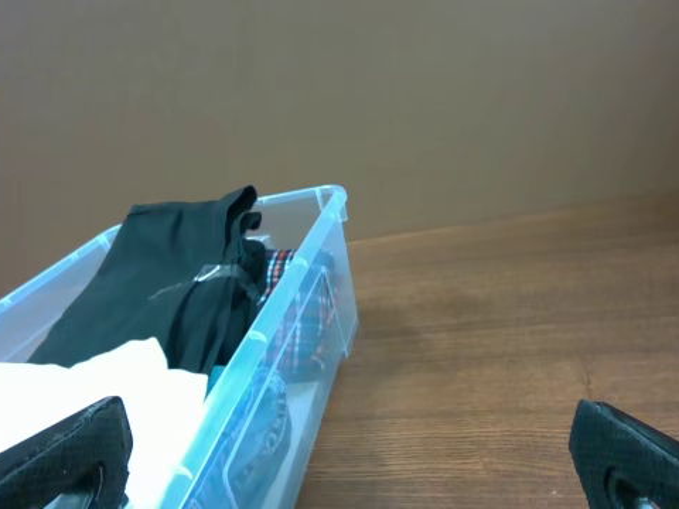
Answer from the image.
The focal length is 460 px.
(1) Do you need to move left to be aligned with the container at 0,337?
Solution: yes
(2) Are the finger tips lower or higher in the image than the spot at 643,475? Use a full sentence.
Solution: The finger tips are higher in the image.
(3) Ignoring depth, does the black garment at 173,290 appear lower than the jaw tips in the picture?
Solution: No.
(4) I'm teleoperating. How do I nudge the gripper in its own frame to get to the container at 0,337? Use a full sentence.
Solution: You'd move 28.8 centimetres to the left, 13.9 centimetres down and 22.6 centimetres forward.
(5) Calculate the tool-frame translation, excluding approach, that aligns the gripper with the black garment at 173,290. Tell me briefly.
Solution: You'd move 13.5 centimetres to the left and 8.7 centimetres down.
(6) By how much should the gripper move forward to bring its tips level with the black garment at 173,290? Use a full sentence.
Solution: The gripper's remaining advance to be level with the black garment at 173,290 is 21.0 centimetres.
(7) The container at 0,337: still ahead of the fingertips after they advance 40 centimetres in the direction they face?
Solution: no
